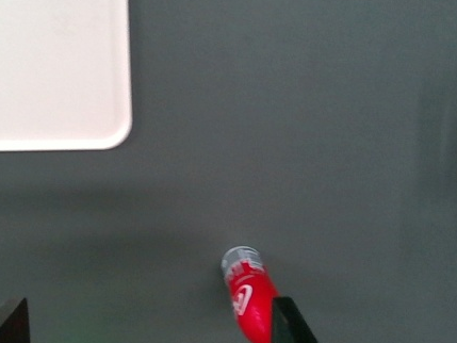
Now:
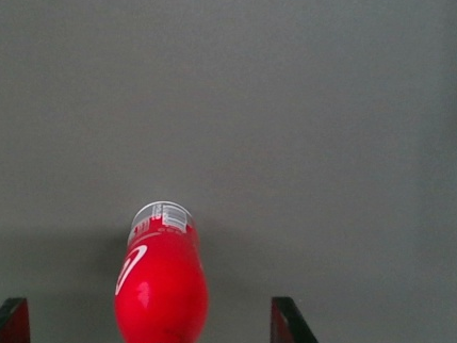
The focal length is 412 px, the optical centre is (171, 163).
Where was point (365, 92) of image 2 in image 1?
[365, 176]
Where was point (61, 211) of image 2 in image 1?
[177, 253]
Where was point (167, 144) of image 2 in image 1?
[244, 212]
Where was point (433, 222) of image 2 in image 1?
[406, 250]
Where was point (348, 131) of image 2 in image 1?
[355, 199]
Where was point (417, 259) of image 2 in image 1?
[395, 272]
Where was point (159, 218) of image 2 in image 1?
[246, 262]
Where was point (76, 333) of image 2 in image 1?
[184, 325]
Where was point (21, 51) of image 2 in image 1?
[156, 162]
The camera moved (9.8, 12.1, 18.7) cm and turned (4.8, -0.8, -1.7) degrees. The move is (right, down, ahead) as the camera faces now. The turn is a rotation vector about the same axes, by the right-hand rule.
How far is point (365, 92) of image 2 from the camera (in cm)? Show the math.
Match in image 1: (365, 176)
Lens distortion: small
With the camera's turn undone = (365, 176) rotated by (-4.8, 0.8, 1.7) degrees = (372, 217)
Disparity in y = 217 - 92 = 125 px
Pixels from centre = 217 - 163 = 54 px
Depth = (focal length * move down - pixels from centre * move ahead) / disparity = (412 * 12.1 - 54 * 18.7) / 125 = (4985.2 - 1009.8) / 125 = 3975.4 / 125 = 31.8 cm
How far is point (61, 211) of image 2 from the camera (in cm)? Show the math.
Match in image 1: (177, 253)
Lens distortion: small
With the camera's turn undone = (177, 253) rotated by (-4.8, 0.8, 1.7) degrees = (180, 290)
Disparity in x = 180 - 61 = 119 px
Pixels from centre = 180 - 171 = 9 px
Depth = (focal length * move right - pixels from centre * move ahead) / disparity = (412 * 9.8 - 9 * 18.7) / 119 = (4037.6 - 168.3) / 119 = 3869.3 / 119 = 32.5 cm
